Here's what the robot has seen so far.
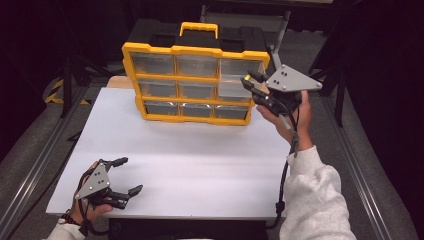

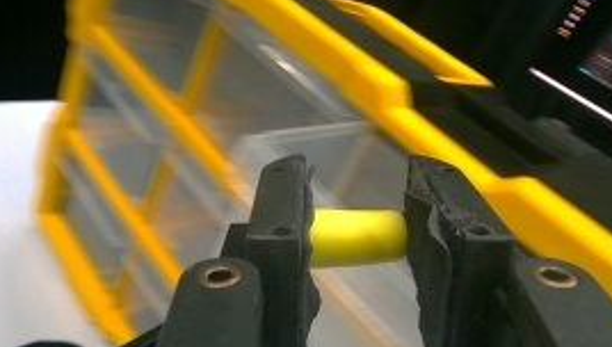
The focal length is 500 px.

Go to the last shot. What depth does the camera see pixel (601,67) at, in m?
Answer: approx. 1.404m
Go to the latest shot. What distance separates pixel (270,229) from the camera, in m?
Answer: approx. 0.079m
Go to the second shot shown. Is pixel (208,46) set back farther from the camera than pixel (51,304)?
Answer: no
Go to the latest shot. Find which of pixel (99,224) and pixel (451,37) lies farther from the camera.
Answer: pixel (451,37)
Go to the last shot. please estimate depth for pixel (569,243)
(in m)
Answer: approx. 0.171m
